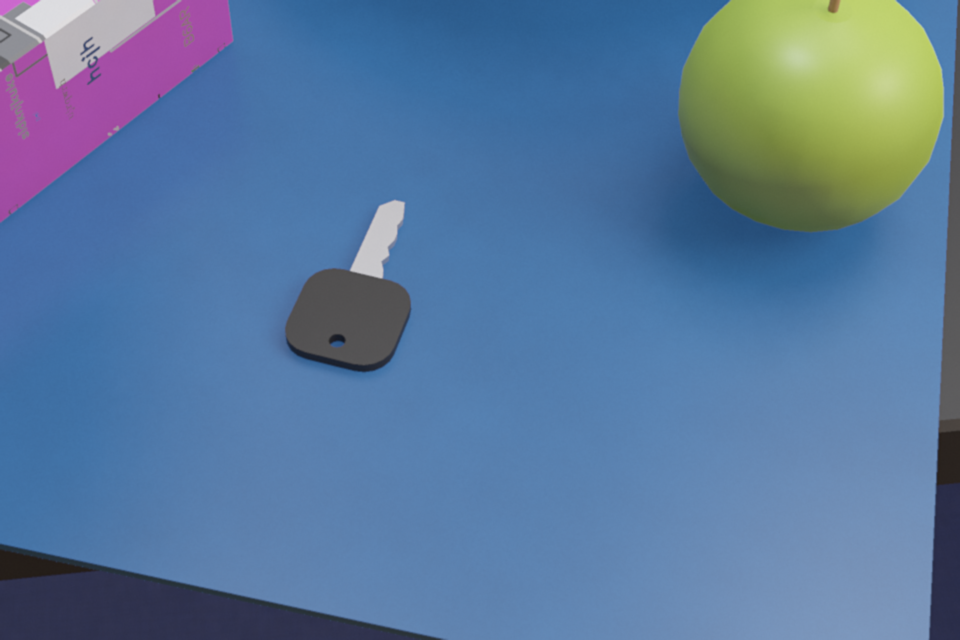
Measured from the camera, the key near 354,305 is 0.368 m away.
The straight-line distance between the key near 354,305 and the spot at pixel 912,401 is 0.132 m.
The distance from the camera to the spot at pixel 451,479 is 0.341 m.
